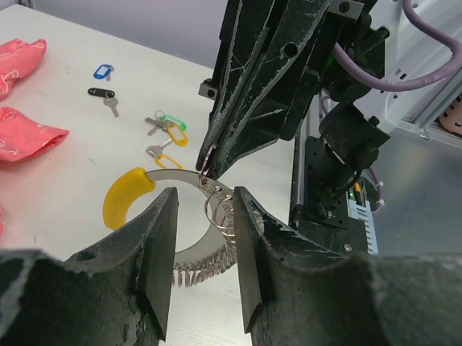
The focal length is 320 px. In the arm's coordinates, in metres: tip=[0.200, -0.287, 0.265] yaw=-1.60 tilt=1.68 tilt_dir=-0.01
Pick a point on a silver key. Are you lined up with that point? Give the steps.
Silver key: at (154, 150)
Going straight down, the gripper lands at: (183, 267)
Offset right in the picture ≈ -0.040 m
Offset up in the picture ≈ 0.272 m
Picture right, in the arm's axes = (cos(yaw), sin(yaw)) = (cos(-1.60), sin(-1.60)) = (-0.029, -1.000)
Picture up, in the arm's axes = (-sin(yaw), cos(yaw)) = (1.000, -0.029)
Move = offset right · picture right + offset up · picture up = -0.040 · (-0.029, -1.000) + 0.272 · (1.000, -0.029) = (0.273, 0.032) m
Target = tip + move = (0.200, -0.287) + (0.273, 0.032) = (0.473, -0.255) m
Distance to move = √(0.273² + 0.032²) = 0.275 m
Lined up (within 0.02 m)? 0.275 ≥ 0.02, so no
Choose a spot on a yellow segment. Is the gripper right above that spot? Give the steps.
Yellow segment: at (175, 128)
Going straight down, the gripper lands at: (183, 267)
Offset right in the picture ≈ -0.012 m
Offset up in the picture ≈ 0.332 m
Picture right, in the arm's axes = (cos(yaw), sin(yaw)) = (cos(-1.60), sin(-1.60)) = (-0.029, -1.000)
Picture up, in the arm's axes = (-sin(yaw), cos(yaw)) = (1.000, -0.029)
Move = offset right · picture right + offset up · picture up = -0.012 · (-0.029, -1.000) + 0.332 · (1.000, -0.029) = (0.332, 0.002) m
Target = tip + move = (0.200, -0.287) + (0.332, 0.002) = (0.532, -0.285) m
Distance to move = √(0.332² + 0.002²) = 0.332 m
Lined up (within 0.02 m)? 0.332 ≥ 0.02, so no
